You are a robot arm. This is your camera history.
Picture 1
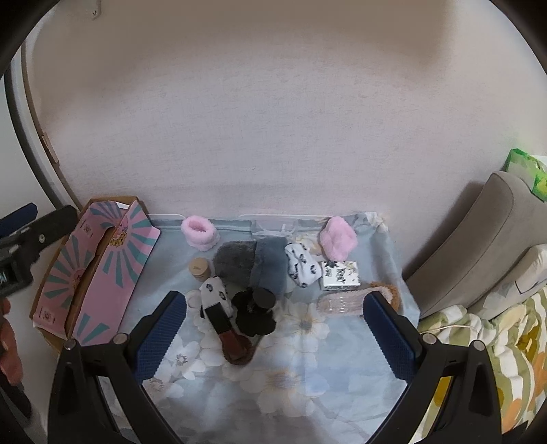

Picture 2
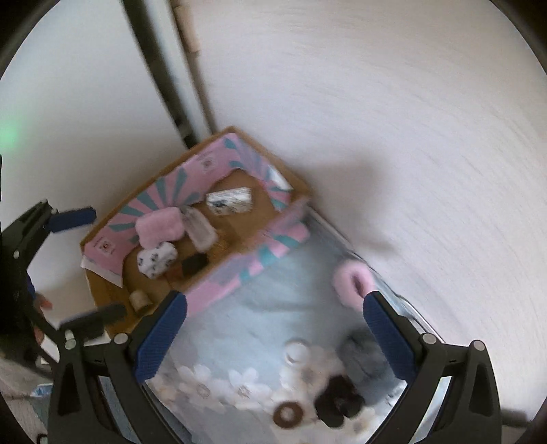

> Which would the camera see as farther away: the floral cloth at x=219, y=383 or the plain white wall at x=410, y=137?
floral cloth
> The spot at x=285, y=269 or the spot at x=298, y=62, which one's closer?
spot at x=298, y=62
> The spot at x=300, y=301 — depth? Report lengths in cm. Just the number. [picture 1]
24.3
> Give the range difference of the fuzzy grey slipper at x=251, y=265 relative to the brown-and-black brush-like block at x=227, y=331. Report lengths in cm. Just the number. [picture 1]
6.0
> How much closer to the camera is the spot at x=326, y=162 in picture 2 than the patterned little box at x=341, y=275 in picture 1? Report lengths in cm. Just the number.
6.9
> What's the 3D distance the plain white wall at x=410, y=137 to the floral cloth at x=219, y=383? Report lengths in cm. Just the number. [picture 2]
31.5
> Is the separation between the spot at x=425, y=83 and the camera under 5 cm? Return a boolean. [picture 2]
false
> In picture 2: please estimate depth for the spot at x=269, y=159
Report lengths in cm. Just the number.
23.3
